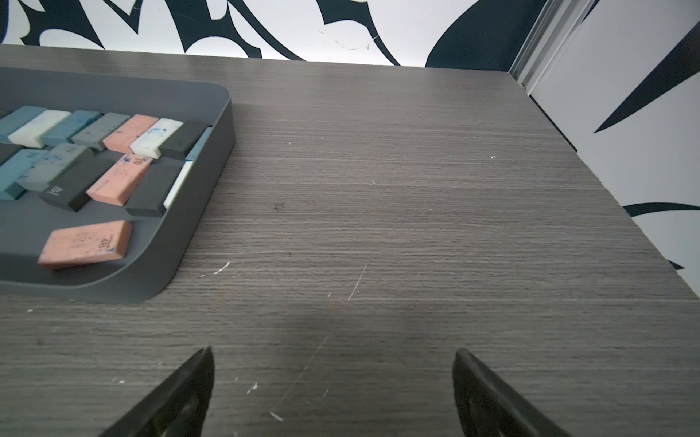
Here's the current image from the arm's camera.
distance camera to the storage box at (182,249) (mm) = 169
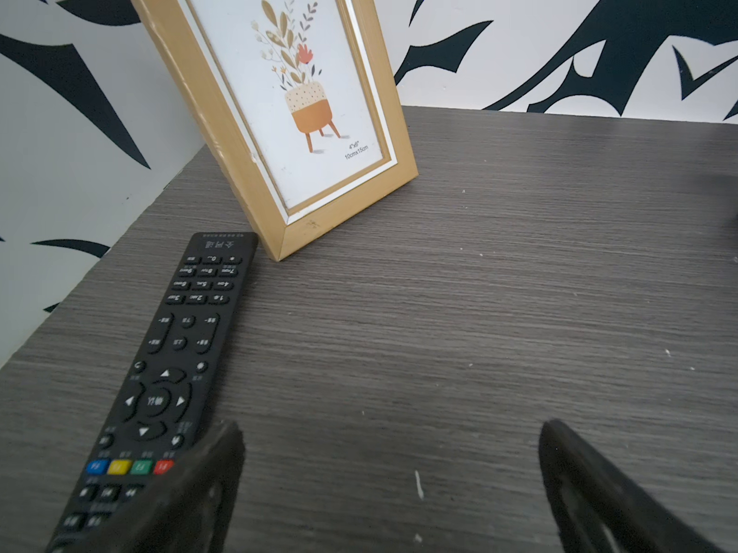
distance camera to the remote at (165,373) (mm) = 165
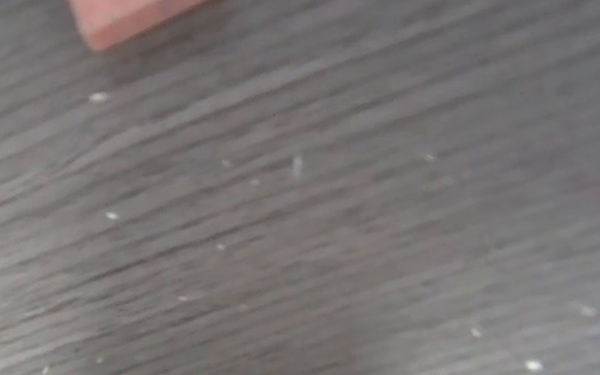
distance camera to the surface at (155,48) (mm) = 88
